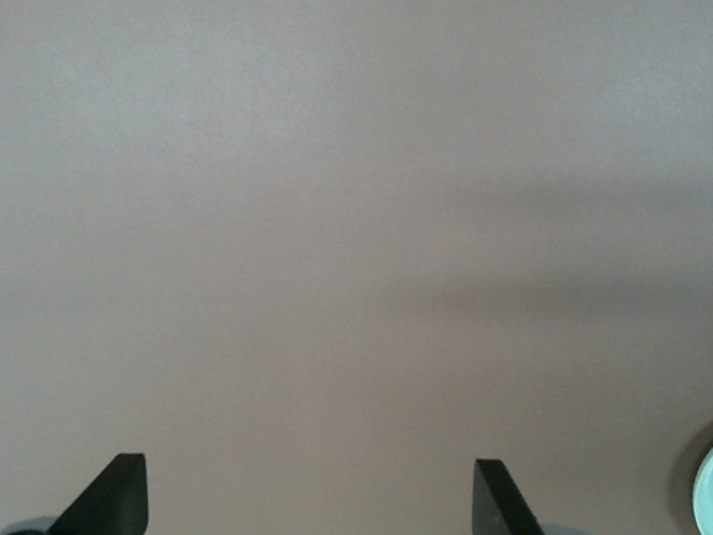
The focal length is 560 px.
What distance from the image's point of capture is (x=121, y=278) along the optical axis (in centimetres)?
58.3

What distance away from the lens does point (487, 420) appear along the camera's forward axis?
1.988 ft

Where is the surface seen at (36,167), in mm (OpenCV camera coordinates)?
(-326, -102, 559)

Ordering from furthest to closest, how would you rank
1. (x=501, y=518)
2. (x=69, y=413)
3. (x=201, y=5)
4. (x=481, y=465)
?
(x=69, y=413) > (x=201, y=5) > (x=481, y=465) > (x=501, y=518)

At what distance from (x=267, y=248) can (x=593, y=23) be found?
374 millimetres

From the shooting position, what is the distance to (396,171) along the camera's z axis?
54.8cm

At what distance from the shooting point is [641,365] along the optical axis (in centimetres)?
58.5

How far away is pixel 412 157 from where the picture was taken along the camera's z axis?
1.786 ft

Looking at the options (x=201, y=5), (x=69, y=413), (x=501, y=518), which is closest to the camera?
(x=501, y=518)

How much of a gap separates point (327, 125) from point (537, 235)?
234 millimetres

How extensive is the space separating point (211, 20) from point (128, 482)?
0.487m

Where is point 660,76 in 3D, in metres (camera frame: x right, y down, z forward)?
(0.283, -0.177, 0.521)

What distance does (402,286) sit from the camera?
575 millimetres

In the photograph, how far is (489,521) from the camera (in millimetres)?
134

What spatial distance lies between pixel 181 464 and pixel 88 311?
0.203 meters

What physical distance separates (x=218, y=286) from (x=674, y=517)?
57.0cm

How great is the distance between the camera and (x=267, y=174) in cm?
55.3

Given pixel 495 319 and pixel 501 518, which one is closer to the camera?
pixel 501 518

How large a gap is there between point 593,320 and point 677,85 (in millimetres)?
237

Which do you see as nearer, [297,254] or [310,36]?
[310,36]

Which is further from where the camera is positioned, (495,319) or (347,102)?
(495,319)

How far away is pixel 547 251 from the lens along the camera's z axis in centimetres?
56.1

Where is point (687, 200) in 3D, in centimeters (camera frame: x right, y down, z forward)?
(32.3, -6.6, 54.5)
